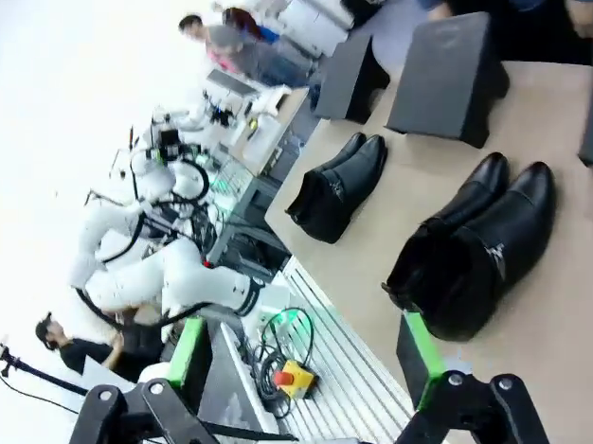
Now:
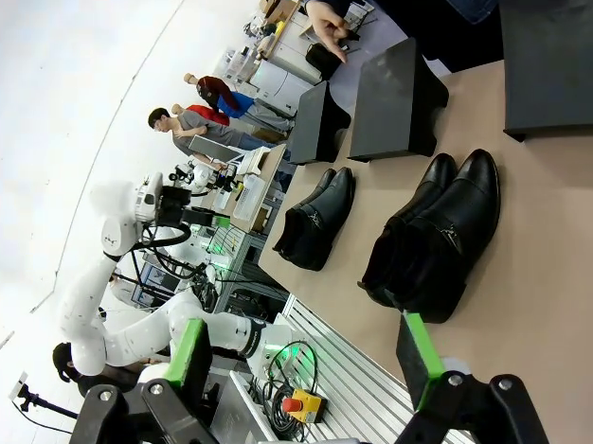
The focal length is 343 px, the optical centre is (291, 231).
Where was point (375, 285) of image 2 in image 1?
[401, 292]
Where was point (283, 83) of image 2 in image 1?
[313, 23]
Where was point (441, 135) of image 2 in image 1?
[496, 130]
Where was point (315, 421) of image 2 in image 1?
[304, 397]
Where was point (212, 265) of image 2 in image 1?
[215, 205]
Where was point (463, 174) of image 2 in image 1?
[519, 187]
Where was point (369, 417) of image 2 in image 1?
[361, 406]
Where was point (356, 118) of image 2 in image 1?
[401, 86]
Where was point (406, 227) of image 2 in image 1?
[452, 237]
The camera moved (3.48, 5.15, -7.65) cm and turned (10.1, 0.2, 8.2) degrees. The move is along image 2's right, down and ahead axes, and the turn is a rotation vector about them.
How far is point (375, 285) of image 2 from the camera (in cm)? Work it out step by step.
Match in image 1: (401, 292)
Lens distortion: small
Corrected for the turn = (401, 292) rotated by (-10.1, -0.2, -8.2) degrees = (417, 339)
Shift in y = 339 − 285 = 54 px
Pixels from centre = 339 − 231 = 108 px
Depth = (focal length × move down − pixels from centre × move ahead) / shift = (343 × 5.15 − 108 × (-7.65)) / 54 = (1766.45 − (-826.2)) / 54 = 2592.65 / 54 = 48.0 cm
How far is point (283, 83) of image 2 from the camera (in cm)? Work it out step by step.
Match in image 1: (313, 23)
Lens distortion: too large to triangulate
Estimated depth ≈ 384.0 cm
